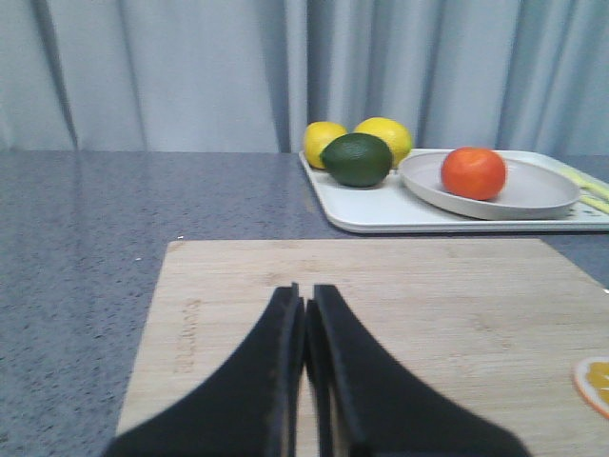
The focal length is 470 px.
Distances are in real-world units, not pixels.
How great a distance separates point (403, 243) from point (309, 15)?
16.13 inches

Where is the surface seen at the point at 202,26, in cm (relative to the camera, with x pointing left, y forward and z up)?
(13.7, 62.3, 24.0)

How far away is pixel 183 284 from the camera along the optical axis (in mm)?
329

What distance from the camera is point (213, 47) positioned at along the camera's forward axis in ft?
2.084

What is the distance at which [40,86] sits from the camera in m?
0.612

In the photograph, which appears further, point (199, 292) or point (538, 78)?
point (538, 78)

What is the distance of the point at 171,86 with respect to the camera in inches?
25.43

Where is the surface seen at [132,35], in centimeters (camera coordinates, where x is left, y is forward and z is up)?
(22.5, 61.2, 22.3)

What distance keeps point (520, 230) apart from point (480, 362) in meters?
0.246

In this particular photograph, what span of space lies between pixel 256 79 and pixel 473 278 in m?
0.431

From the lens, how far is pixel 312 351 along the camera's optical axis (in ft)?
0.355

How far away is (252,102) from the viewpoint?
673 mm

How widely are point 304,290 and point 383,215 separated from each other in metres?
0.194

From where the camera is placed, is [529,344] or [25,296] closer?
[529,344]

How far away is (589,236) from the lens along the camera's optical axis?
483 millimetres

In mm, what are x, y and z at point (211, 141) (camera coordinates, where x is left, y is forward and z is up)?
(137, 686, 97)

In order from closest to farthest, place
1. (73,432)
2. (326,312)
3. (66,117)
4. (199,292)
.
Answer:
1. (326,312)
2. (73,432)
3. (199,292)
4. (66,117)

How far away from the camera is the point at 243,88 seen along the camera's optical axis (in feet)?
2.175

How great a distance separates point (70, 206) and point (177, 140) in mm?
221

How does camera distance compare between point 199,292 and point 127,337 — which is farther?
point 199,292

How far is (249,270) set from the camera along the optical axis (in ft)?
1.153

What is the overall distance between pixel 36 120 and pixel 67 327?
430 millimetres

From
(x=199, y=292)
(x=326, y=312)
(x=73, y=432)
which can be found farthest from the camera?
(x=199, y=292)
